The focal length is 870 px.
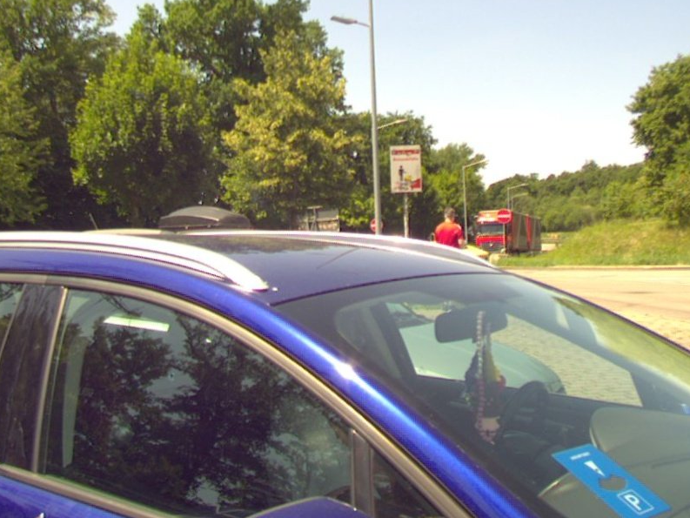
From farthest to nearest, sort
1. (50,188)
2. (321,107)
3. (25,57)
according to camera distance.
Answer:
(50,188) → (25,57) → (321,107)

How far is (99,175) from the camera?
33401 millimetres

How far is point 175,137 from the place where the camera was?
34.3 metres

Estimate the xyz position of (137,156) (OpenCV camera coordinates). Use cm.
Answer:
(-827, -394, 3351)

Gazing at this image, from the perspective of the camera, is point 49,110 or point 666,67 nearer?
point 49,110

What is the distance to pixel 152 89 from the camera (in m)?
34.7

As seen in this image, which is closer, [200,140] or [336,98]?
[336,98]

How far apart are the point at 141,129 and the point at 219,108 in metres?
34.3

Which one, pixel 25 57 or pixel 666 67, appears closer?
pixel 25 57

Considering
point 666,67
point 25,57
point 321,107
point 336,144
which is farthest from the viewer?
point 666,67

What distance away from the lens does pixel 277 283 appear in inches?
101

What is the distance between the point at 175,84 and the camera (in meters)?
35.6

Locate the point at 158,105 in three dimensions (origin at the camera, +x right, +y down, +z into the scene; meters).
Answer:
(-7.57, -6.03, 34.27)

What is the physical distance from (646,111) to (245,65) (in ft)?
105

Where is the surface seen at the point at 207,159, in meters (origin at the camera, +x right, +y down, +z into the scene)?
(-6.05, -4.19, 37.32)

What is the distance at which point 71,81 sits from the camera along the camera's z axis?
5088 centimetres

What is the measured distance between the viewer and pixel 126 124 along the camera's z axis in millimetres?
33286

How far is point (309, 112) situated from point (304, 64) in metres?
1.94

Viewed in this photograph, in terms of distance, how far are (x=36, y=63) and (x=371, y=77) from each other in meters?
22.0

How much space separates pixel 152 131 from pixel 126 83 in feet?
7.64

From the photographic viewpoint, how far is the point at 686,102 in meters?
48.1

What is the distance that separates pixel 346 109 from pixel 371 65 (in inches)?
133

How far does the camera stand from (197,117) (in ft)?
119
